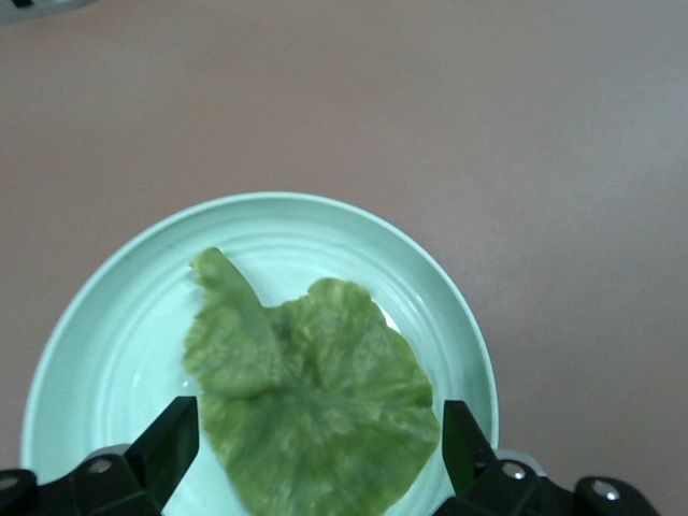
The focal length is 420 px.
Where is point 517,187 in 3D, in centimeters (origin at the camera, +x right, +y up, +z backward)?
(12.0, 5.3, -29.3)

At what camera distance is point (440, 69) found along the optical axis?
326mm

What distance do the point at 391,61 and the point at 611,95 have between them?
7.39 inches

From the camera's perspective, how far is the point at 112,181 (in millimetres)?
250

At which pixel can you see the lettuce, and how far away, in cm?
[307,387], 20.4 cm

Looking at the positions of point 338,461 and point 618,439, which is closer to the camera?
point 338,461

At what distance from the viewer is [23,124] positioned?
0.256m

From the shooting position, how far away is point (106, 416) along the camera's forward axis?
196mm

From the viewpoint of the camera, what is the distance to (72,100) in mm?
268

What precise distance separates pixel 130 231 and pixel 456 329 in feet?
0.636

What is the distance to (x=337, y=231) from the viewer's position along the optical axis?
245 mm

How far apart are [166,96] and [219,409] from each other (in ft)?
0.687

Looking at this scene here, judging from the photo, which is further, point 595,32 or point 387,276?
point 595,32

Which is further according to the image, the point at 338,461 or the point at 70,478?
the point at 338,461

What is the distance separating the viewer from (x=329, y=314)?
8.50 inches

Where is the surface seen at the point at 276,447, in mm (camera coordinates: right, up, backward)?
(-32, -85, -191)

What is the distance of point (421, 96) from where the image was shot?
31.2 centimetres

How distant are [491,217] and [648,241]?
0.117 metres

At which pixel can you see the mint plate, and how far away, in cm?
[430,290], 23.9 cm
